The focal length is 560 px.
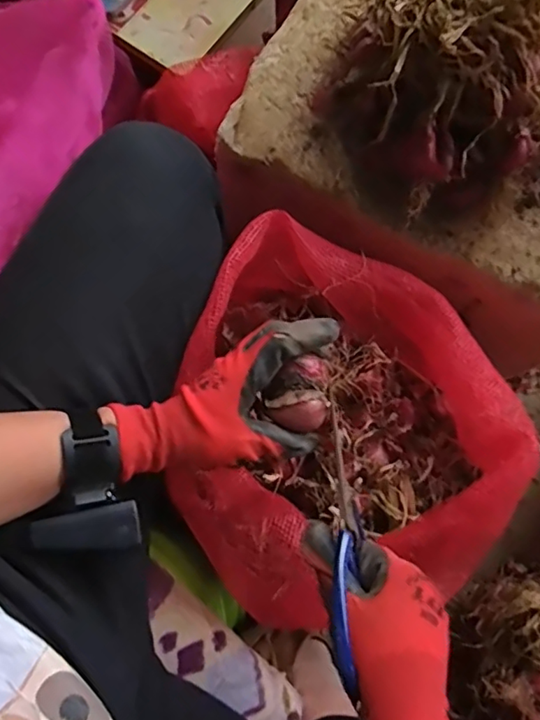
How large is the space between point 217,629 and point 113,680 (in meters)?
0.149

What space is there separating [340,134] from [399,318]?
0.207 m

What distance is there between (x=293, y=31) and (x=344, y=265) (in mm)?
289

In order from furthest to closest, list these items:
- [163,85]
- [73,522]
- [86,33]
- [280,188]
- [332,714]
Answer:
[163,85] > [280,188] > [332,714] > [86,33] > [73,522]

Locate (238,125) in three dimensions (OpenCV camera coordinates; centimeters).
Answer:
(-3.4, -25.2, 58.7)

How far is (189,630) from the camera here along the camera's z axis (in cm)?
47.9

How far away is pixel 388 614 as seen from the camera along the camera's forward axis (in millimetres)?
351

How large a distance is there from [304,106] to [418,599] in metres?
0.476

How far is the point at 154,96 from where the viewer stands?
28.39 inches

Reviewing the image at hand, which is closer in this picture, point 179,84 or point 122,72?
point 179,84

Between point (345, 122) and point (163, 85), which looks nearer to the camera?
point (345, 122)

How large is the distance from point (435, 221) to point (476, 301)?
0.366 ft

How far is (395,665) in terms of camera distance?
1.095 feet

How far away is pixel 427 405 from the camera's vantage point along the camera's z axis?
1.985 feet

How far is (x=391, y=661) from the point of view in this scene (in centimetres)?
33.5

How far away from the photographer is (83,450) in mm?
364

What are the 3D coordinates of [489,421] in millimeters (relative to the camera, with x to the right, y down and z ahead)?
(183, 51, 469)

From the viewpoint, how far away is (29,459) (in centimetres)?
34.7

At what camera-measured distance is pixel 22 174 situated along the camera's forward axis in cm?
50.8

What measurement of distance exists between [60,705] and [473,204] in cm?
50.3

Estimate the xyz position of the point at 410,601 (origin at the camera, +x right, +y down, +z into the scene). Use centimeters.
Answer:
(8.8, 15.1, 35.5)

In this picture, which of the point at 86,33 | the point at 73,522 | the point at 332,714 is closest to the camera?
the point at 73,522

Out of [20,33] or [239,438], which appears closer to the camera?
[239,438]
